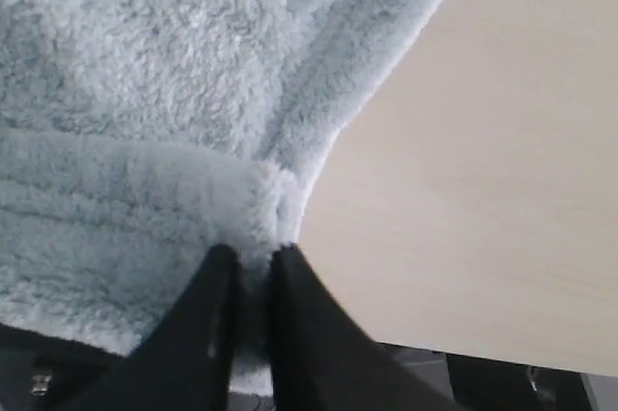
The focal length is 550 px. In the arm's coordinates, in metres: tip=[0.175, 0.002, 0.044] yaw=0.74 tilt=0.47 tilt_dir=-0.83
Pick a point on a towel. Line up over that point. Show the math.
Towel: at (137, 71)
Where the gripper would land: (253, 285)
Gap right in the picture ≈ -0.029 m
Gap up in the picture ≈ 0.023 m
Picture right, in the arm's axes = (cos(yaw), sin(yaw)) = (cos(0.74), sin(0.74)) = (0.738, 0.674)
Picture up, in the arm's axes = (-sin(yaw), cos(yaw)) = (-0.674, 0.738)
Move = gap right × picture right + gap up × picture up = -0.029 × (0.738, 0.674) + 0.023 × (-0.674, 0.738) = (-0.037, -0.003) m
New position = tip + move = (0.175, 0.002) + (-0.037, -0.003) = (0.138, -0.001) m
Distance to move = √((-0.037)² + (-0.003)²) = 0.037 m
Lined up to begin with (within 0.02 m)? 0.037 ≥ 0.02, so no
